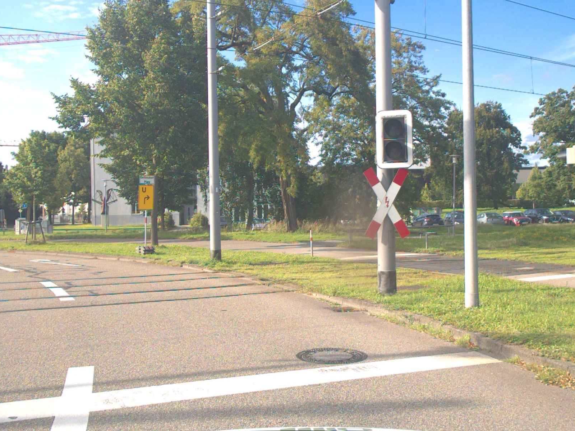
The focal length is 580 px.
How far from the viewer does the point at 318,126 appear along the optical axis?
37.2m

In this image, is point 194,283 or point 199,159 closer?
point 194,283

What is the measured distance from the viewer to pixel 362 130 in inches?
1444

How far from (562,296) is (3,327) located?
8816mm

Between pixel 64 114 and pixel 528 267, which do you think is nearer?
pixel 528 267

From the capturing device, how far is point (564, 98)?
73145 millimetres

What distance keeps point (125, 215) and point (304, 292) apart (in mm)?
64052

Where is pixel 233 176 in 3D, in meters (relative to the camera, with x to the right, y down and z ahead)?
(-3.61, -2.43, 38.46)

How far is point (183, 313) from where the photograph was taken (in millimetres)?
9308

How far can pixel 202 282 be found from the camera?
13.5 metres

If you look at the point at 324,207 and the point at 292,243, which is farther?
the point at 324,207

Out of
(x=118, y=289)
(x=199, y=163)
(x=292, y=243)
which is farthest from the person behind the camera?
(x=292, y=243)

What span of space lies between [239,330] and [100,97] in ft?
55.4

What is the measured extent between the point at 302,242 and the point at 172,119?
9.24m

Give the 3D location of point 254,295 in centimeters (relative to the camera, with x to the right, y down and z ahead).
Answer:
(-64, 147, 1117)

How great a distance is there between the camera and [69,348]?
683cm

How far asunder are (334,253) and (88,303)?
12262 millimetres

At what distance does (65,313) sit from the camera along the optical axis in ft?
30.6

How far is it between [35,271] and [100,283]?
14.0ft

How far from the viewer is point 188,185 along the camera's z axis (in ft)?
126

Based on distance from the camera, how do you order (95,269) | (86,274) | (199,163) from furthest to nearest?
(199,163) → (95,269) → (86,274)

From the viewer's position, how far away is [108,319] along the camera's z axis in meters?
8.85

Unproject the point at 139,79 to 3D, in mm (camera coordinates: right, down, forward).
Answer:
(-5816, -5095, 22930)
